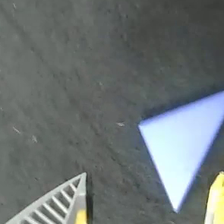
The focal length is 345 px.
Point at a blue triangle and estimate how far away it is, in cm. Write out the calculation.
Position in the image: (188, 136)
Edge pixels: (146, 120), (207, 150)
Span in pixels = sqrt((207 - 146)^2 + (150 - 120)^2) = 68 px
True span: about 3.2 cm
Depth = focal length * true span / span in pixels = 345 * 3.2 / 68 = 16.2 cm
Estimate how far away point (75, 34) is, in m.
0.177
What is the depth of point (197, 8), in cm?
15.1
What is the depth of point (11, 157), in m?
0.204
